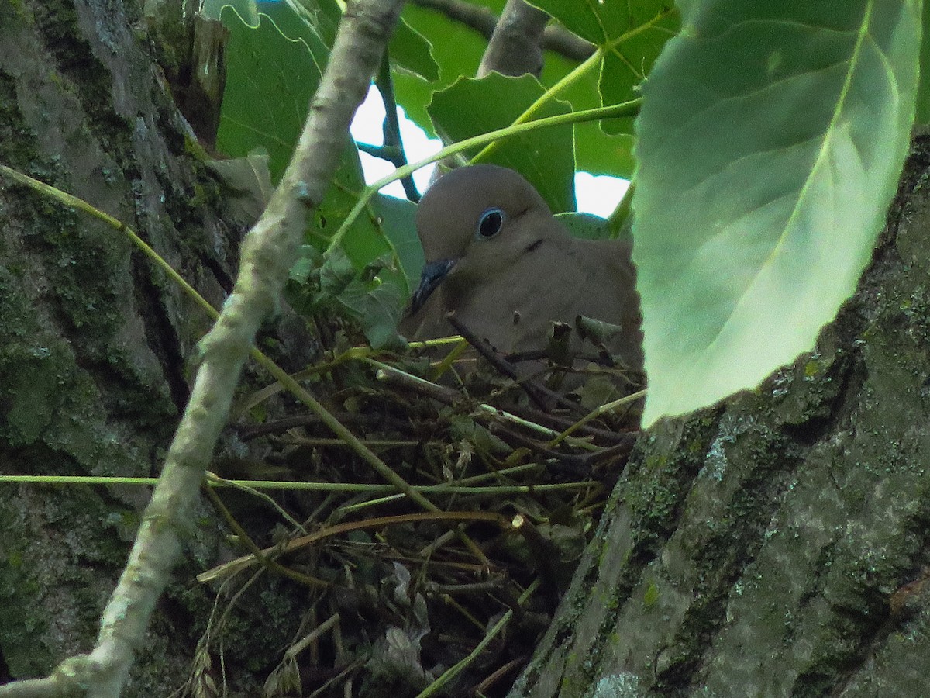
Query: ok so the dry stick located at column 497, row 361 and the mourning dove, which one is further away from the camera in this shot
Result: As for the dry stick located at column 497, row 361 and the mourning dove, the farther away is the mourning dove.
Query: Please work out how wide the dry stick located at column 497, row 361 is.
Result: The real-world width of the dry stick located at column 497, row 361 is close to 0.3 cm.
Query: I'm curious how wide the slender green stem located at column 480, row 141 is.
Result: To grasp the slender green stem located at column 480, row 141, the gripper must open about 0.2 cm.
